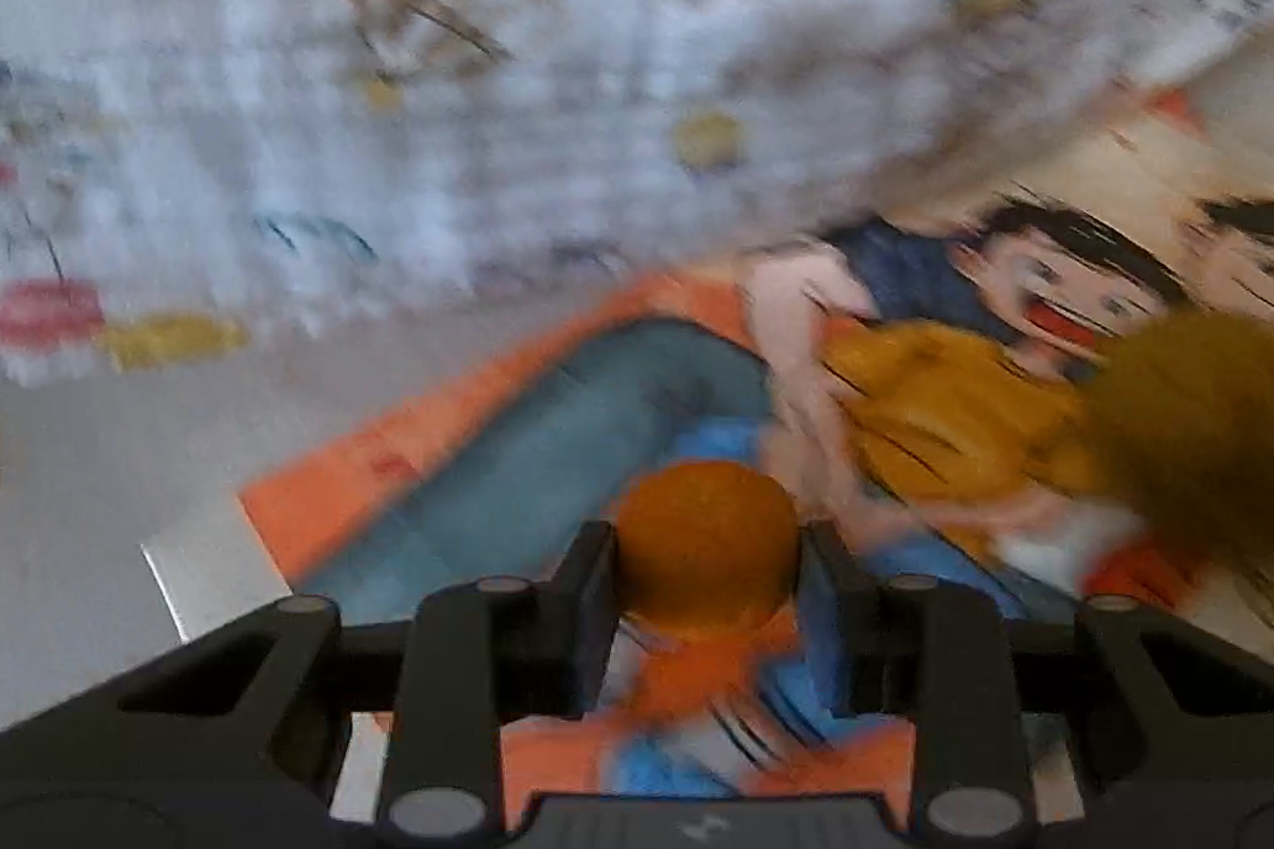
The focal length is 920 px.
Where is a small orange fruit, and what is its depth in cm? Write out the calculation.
Position in the image: (701, 528)
Edges: (700, 462), (713, 635)
Apparent span = √((713 - 700)² + (635 - 462)²) = 173 px
Actual span ≈ 2.8 cm
Depth = focal length × actual span / apparent span = 920 × 2.8 / 173 = 14.9 cm
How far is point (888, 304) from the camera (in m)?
0.24
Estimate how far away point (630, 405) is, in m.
0.20
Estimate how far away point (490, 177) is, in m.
0.16
